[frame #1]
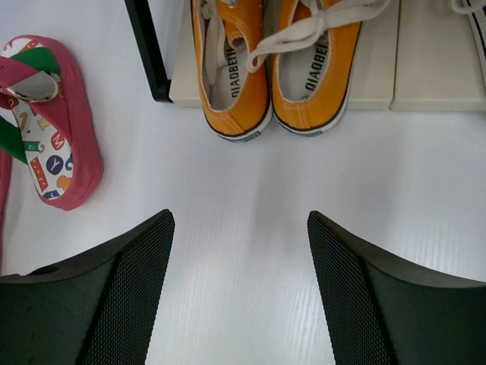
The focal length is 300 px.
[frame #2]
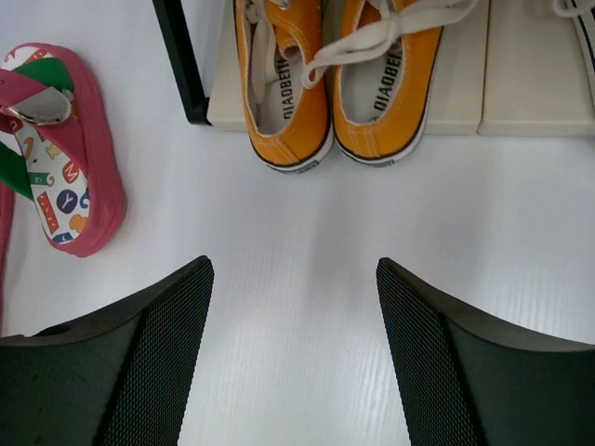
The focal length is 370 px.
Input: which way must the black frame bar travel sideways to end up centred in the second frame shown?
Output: Right.
